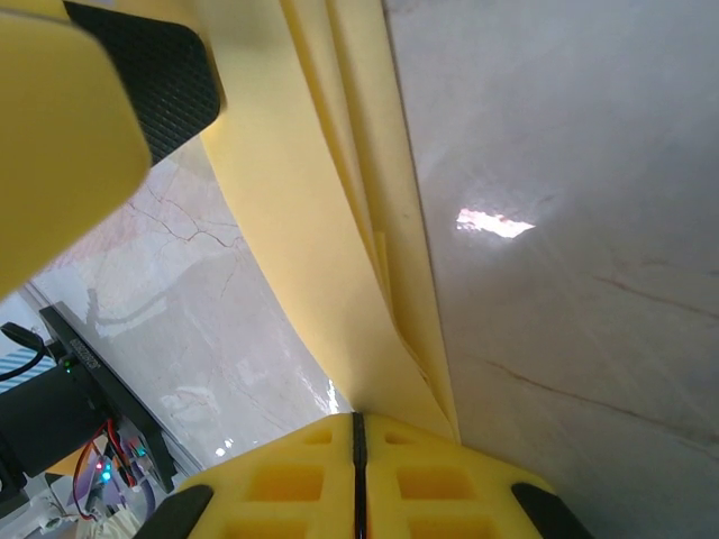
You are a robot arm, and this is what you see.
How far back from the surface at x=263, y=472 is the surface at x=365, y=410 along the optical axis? 2.0 cm
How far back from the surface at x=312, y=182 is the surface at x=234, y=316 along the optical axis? 4.7 cm
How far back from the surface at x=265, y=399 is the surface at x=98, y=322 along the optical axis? 13.1 cm
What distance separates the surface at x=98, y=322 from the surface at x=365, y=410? 23.0 cm
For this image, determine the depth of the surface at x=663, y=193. 4.0 cm
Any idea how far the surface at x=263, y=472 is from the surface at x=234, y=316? 5.7 cm
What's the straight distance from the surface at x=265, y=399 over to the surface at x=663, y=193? 11.3 cm
